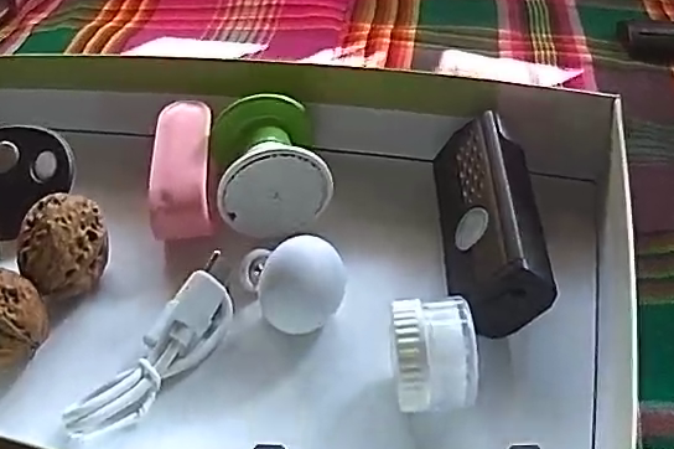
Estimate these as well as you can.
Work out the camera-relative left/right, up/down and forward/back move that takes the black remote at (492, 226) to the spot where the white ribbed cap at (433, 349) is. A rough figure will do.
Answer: 1in to the left, 1in down and 1in back
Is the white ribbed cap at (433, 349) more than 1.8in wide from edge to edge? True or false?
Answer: False
